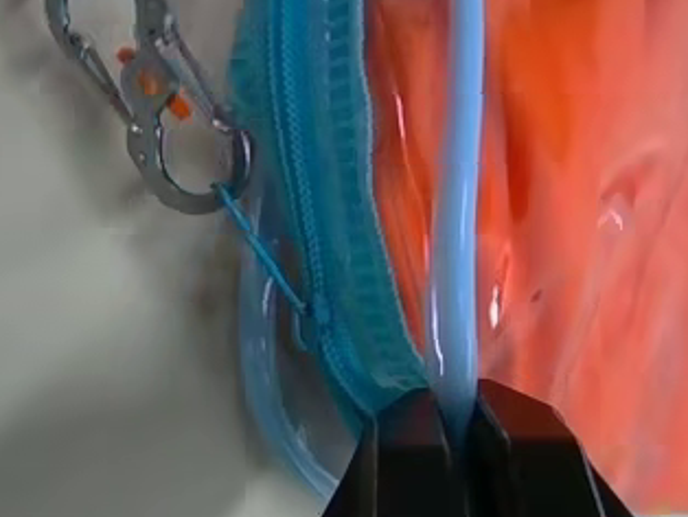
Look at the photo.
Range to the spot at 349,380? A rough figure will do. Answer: about 10 centimeters
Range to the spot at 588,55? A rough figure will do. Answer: about 13 centimeters
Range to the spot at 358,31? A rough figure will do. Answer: about 9 centimeters
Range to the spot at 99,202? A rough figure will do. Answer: about 10 centimeters
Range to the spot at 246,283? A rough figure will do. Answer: about 11 centimeters
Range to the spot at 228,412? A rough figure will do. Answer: about 11 centimeters
